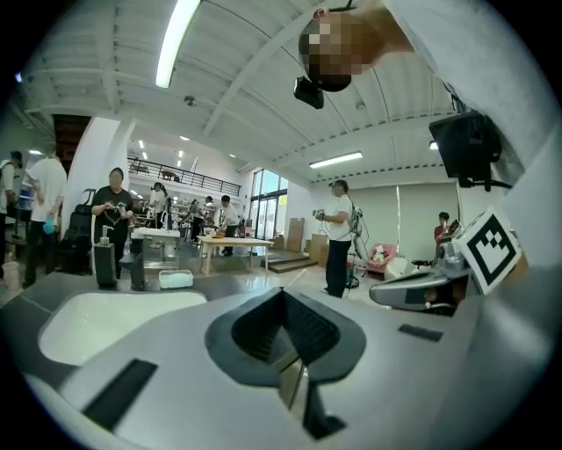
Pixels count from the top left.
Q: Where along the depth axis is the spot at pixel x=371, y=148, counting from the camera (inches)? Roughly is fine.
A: 83 in
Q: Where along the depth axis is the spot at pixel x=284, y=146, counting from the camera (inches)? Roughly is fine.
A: 103 in
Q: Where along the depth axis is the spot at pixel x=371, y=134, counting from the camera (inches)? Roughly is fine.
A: 63 in
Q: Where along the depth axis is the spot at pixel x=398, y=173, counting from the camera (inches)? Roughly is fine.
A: 99 in
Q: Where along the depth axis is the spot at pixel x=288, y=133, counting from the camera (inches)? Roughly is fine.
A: 86 in
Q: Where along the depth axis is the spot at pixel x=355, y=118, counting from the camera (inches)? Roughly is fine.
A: 59 in
